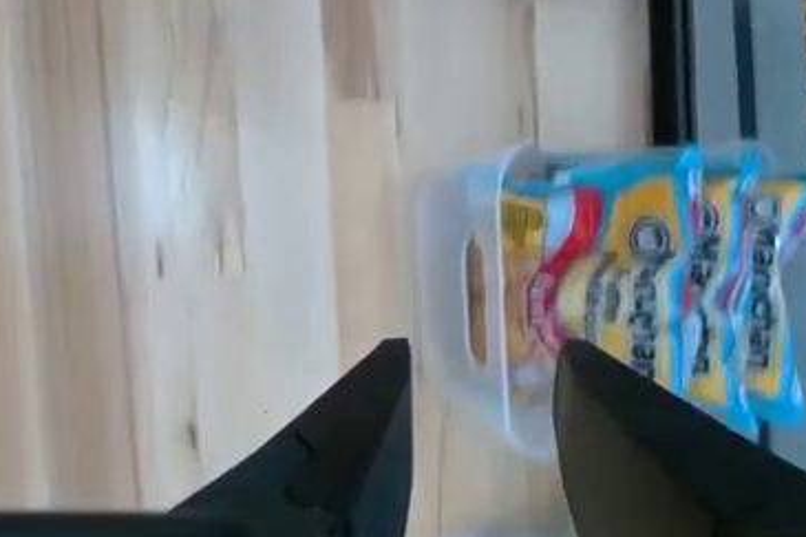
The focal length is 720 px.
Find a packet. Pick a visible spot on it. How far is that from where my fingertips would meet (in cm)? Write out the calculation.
Where the fingertips would meet: at (490, 371), depth ≈ 10.9 cm
Packet: at (789, 199), depth ≈ 37.8 cm
Forward = object depth - fingertip depth = 37.8 - 10.9 = 26.9 cm
Right of the fingertips ≈ 18.4 cm
Down from the fingertips ≈ -4.4 cm
Total distance = √(forward² + right² + down²) = √(26.9² + 18.4² + (-4.4)²) = 32.9 cm
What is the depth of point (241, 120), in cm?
32.7
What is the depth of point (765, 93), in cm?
185.0
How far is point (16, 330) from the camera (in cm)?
28.1
